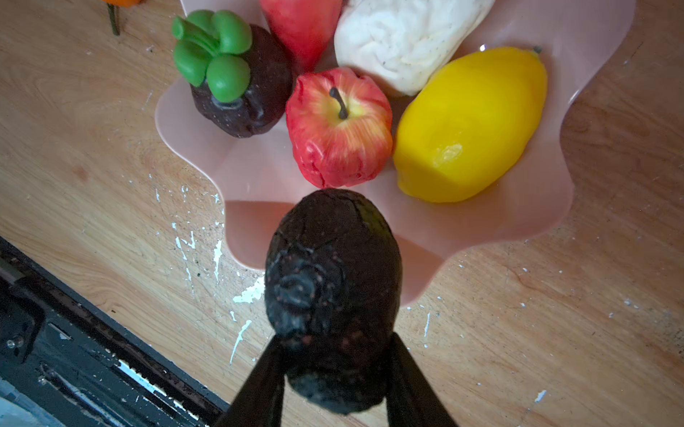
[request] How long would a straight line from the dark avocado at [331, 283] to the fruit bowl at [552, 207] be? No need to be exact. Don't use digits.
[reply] Thirteen centimetres.
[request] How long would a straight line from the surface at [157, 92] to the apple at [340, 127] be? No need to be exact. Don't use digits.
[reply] Twenty centimetres.
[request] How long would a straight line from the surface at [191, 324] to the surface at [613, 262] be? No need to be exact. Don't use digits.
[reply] Thirty-seven centimetres.
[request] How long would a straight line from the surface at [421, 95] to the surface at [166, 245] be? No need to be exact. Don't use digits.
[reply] Twenty-six centimetres.
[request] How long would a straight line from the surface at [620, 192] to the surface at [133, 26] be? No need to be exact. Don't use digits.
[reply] Forty-three centimetres.
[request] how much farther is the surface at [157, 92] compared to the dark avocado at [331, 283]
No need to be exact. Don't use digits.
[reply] Fourteen centimetres.
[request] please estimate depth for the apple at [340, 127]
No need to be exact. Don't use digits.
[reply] Thirteen centimetres.
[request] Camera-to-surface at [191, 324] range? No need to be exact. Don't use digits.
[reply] Twenty-five centimetres.
